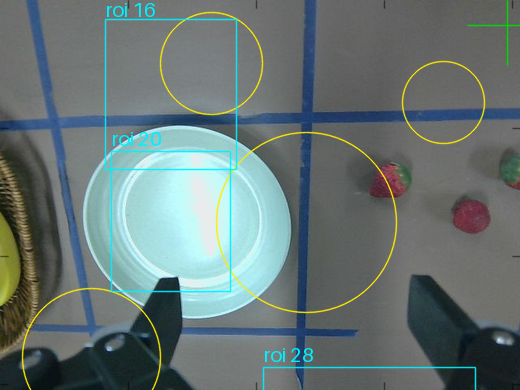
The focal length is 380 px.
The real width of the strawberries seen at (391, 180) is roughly 2.9 cm.
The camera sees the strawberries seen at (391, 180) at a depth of 33.1 cm.
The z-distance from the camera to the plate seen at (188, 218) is 37.3 cm.
